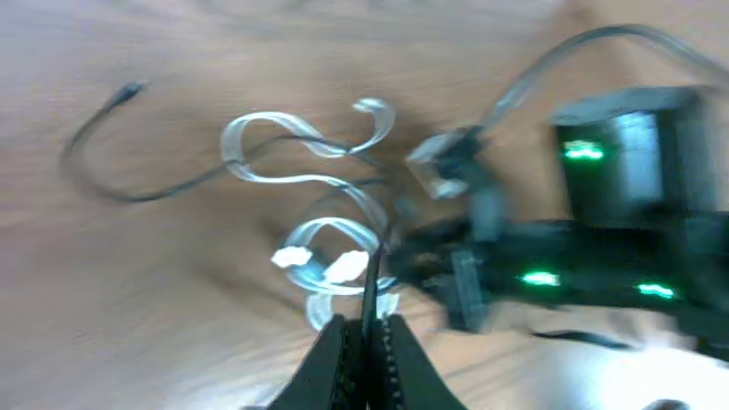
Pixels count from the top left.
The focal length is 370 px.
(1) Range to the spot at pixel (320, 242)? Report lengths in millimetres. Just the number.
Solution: 393
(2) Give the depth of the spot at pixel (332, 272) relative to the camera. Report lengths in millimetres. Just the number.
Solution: 383
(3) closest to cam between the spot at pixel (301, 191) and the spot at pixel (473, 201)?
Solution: spot at pixel (473, 201)
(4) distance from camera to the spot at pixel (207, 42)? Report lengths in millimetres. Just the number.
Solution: 434
